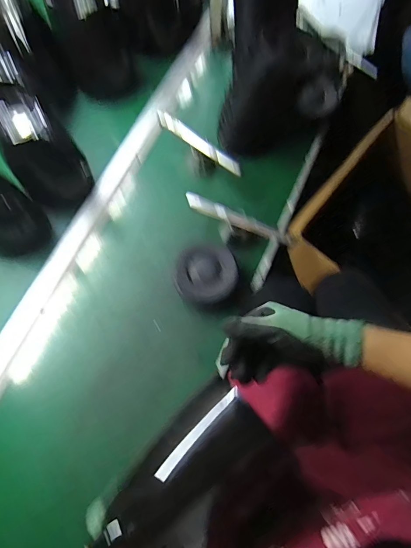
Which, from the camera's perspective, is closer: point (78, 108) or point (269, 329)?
point (269, 329)

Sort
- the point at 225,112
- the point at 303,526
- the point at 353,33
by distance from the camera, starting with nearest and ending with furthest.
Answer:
the point at 303,526 → the point at 225,112 → the point at 353,33

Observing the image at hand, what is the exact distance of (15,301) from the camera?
0.645 m

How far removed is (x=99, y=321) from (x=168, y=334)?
13.0cm

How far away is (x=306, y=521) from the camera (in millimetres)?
373

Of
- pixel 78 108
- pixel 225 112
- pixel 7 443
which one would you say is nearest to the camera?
pixel 7 443

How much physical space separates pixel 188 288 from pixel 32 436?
1.155 ft

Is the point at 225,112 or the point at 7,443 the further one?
the point at 225,112

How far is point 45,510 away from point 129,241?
467 millimetres

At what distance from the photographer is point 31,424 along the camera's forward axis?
22.65 inches

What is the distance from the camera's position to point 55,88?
73.8cm

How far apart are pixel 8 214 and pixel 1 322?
222mm

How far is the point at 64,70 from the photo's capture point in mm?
745

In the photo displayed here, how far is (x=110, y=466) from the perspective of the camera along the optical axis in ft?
1.854

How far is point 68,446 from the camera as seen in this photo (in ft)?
1.865

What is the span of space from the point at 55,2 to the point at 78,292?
1.888 ft

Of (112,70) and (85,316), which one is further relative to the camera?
(112,70)

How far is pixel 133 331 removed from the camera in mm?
636

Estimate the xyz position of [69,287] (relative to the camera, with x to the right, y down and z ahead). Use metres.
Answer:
(-0.255, 0.025, 0.654)

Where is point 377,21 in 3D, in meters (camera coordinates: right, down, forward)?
(0.428, -0.629, 0.867)

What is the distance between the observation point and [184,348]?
621 mm

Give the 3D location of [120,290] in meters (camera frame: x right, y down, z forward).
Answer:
(-0.161, 0.032, 0.657)

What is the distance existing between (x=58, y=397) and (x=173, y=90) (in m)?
0.684
